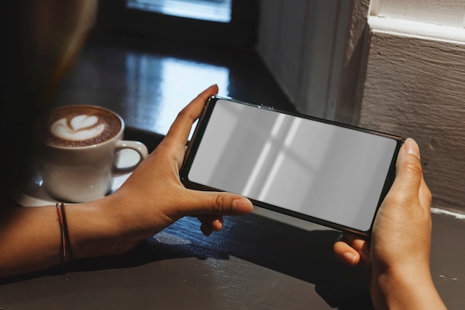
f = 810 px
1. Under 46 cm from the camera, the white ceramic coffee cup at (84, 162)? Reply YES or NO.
NO
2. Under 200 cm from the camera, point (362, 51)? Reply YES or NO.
YES
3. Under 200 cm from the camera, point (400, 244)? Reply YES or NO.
YES
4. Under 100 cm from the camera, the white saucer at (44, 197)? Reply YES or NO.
YES
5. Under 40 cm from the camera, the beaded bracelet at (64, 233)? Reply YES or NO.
NO
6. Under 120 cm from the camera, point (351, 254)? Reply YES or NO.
YES
